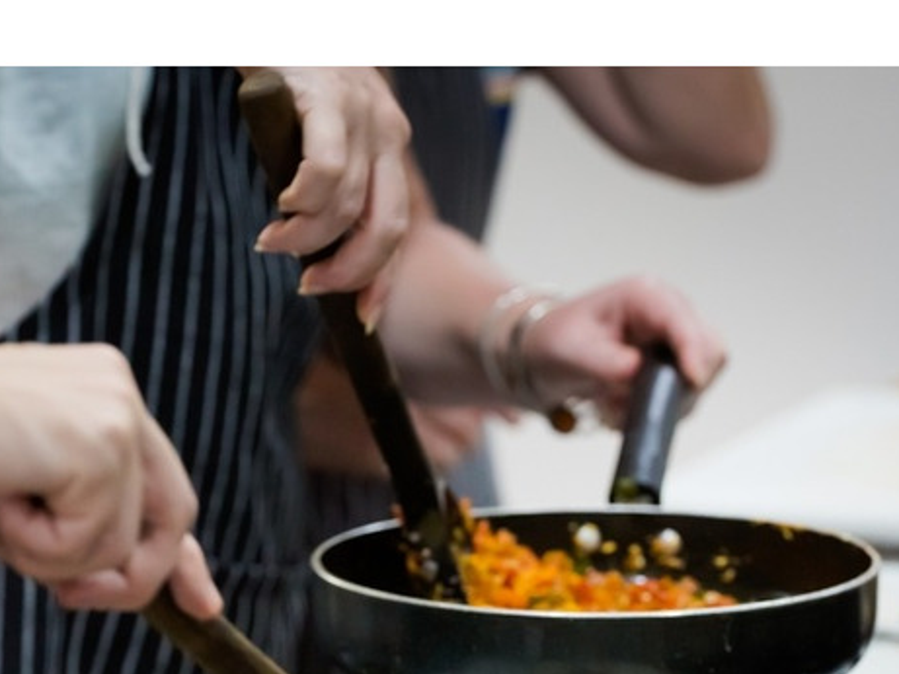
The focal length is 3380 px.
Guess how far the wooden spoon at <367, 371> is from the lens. That's 162 cm.
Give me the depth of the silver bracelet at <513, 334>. Estimated at 198 cm.
